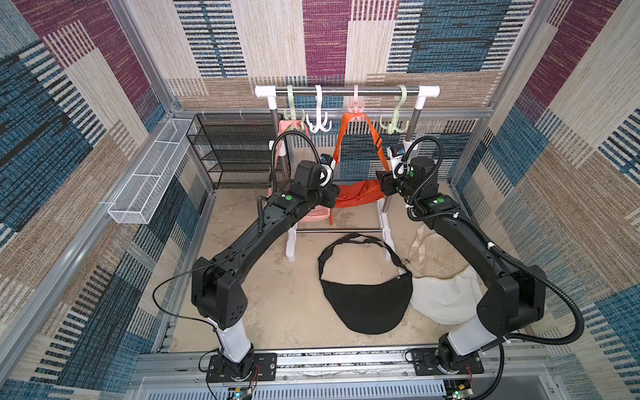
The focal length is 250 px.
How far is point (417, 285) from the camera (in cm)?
87.7
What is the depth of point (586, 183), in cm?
62.9
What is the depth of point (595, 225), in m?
0.61
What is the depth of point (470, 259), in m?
0.52
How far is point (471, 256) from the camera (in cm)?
51.5
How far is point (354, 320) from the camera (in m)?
0.80
